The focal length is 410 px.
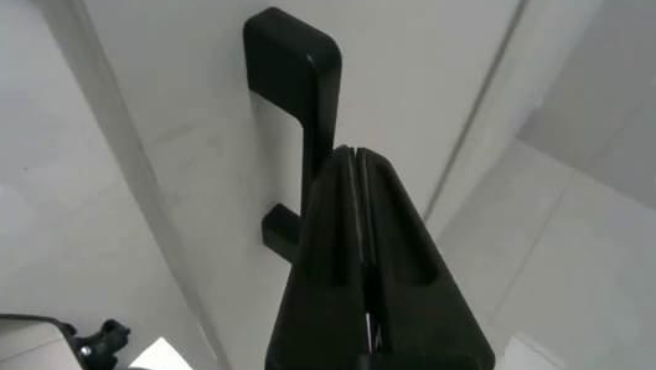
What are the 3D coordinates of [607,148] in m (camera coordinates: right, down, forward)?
(0.683, -0.090, 0.986)

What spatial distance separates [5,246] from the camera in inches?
31.82

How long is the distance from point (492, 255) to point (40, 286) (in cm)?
91.9

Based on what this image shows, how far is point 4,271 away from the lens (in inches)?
30.32

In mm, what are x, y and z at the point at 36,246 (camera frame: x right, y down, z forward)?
(-595, 125, 822)

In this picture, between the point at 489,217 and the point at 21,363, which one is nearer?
the point at 21,363

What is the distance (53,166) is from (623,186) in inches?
55.06

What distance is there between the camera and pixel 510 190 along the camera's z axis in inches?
40.67

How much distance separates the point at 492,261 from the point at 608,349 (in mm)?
254

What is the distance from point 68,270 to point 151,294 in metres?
0.182

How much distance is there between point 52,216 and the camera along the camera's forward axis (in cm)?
87.4

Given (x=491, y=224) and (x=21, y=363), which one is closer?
(x=21, y=363)

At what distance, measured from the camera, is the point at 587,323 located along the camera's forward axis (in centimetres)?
81.3

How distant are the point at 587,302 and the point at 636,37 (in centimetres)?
55.4

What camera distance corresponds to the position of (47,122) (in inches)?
41.87

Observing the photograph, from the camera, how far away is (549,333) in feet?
2.605

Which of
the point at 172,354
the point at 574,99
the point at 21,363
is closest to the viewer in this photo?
the point at 21,363

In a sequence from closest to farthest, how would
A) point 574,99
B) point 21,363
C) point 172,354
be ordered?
point 21,363, point 172,354, point 574,99

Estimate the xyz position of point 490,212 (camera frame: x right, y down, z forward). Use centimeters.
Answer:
(39.3, 6.7, 98.3)

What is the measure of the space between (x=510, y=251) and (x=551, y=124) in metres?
0.372

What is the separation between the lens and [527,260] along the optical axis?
0.902 m

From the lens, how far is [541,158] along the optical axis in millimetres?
1110

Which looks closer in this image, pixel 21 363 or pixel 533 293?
pixel 21 363
